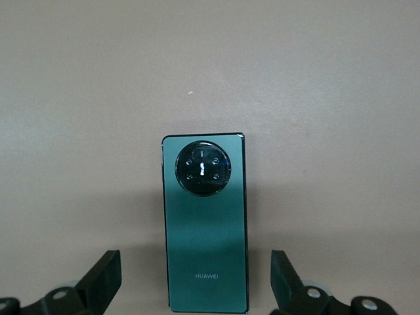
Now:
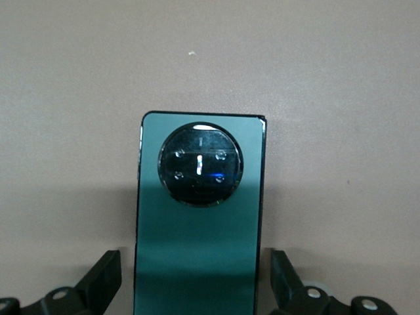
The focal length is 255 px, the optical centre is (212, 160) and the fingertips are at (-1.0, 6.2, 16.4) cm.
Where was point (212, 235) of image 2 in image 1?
[214, 214]
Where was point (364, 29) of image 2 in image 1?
[307, 65]
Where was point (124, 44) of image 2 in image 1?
[143, 90]
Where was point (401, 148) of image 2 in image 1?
[339, 145]
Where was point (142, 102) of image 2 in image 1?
[160, 128]
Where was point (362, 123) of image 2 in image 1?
[311, 131]
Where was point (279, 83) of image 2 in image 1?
[252, 108]
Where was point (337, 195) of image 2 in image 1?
[297, 181]
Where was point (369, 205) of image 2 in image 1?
[320, 186]
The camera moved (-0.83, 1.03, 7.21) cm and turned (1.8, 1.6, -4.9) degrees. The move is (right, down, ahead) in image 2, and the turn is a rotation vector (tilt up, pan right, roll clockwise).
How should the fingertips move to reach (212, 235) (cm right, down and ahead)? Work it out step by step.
Same point in image 1: (214, 214)
Lens distortion: small
Without the rotation = (214, 214) rotated by (-1.8, -1.6, 4.9) degrees = (202, 222)
Parallax in y = 222 - 235 = -13 px
Pixels from centre = 222 - 160 = 62 px
Depth = (focal length × move down - pixels from centre × move ahead) / parallax = (255 × 1.03 - 62 × 7.21) / (-13) = (262.65 - 447.02) / (-13) = -184.37 / (-13) = 14.2 cm
Right of the camera = (x - centre x) × depth / focal length = (212 - 212) × 14.2 / 255 = 0.0 cm
Down from the camera = (y - centre y) × depth / focal length = (235 - 160) × 14.2 / 255 = 4.2 cm
From the fingertips = (right, down, depth) - fingertips = (0.0, 4.2, 14.2) - (-1.0, 6.2, 16.4) = (1.0, -2.0, -2.2) cm
If I closed now, would that point be between the fingertips? no
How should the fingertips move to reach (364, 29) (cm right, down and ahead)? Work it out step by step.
Same point in image 1: (307, 65)
Lens distortion: small
Without the rotation = (307, 65) rotated by (-1.8, -1.6, 4.9) degrees = (305, 83)
Parallax in x = 305 - 364 = -59 px
Pixels from centre = 305 - 212 = 93 px
Depth = (focal length × move right - pixels from centre × move ahead) / parallax = (255 × (-0.83) - 93 × 7.21) / (-59) = (-211.65 - 670.53) / (-59) = -882.18 / (-59) = 15.0 cm
Right of the camera ≈ 9.1 cm
Down from the camera ≈ -7.8 cm
From the fingertips = (right, down, depth) - fingertips = (9.1, -7.8, 15.0) - (-1.0, 6.2, 16.4) = (10.1, -14.0, -1.4) cm
If I closed now, would that point be between the fingertips? no
